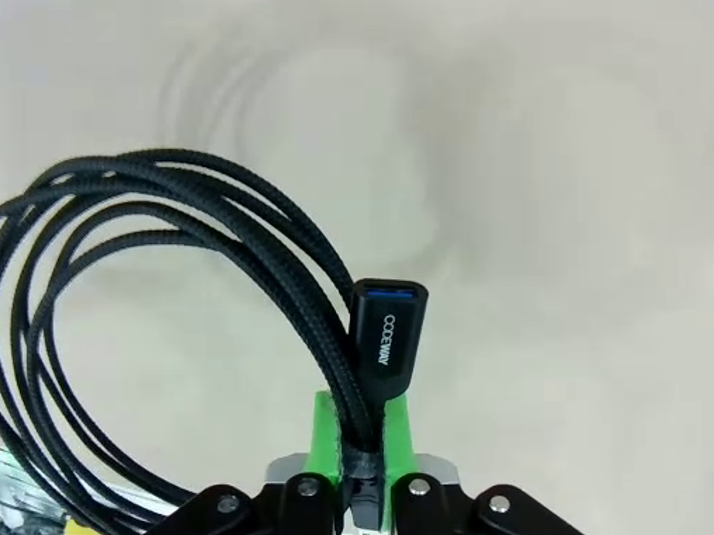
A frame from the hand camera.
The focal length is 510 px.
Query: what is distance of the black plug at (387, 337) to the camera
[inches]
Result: about 5.1 inches
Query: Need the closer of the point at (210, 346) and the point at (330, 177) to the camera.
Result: the point at (330, 177)
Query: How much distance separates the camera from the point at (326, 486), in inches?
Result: about 3.9 inches
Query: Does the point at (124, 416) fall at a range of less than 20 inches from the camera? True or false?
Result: true
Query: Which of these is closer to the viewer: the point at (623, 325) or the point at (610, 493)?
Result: the point at (623, 325)
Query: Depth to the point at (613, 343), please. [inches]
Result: about 10.1 inches
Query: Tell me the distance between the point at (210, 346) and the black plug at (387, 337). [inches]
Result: about 7.3 inches
